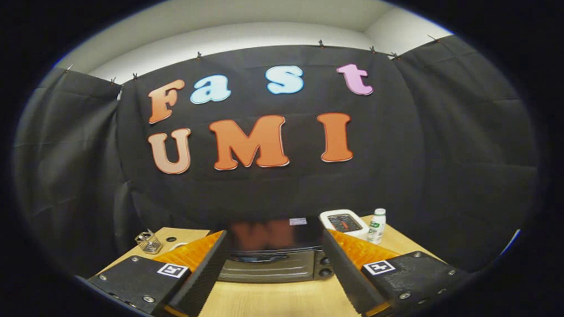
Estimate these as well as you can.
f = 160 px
In three-dimensional space, how far apart are the spot at (197, 171) and the wooden table @ (276, 302)? 75.6 centimeters.
What's the distance to the wooden table @ (276, 302) from the camera position? 23.6 centimeters.
Depth of the spot at (204, 227) from the viewer? 76.5 centimeters.
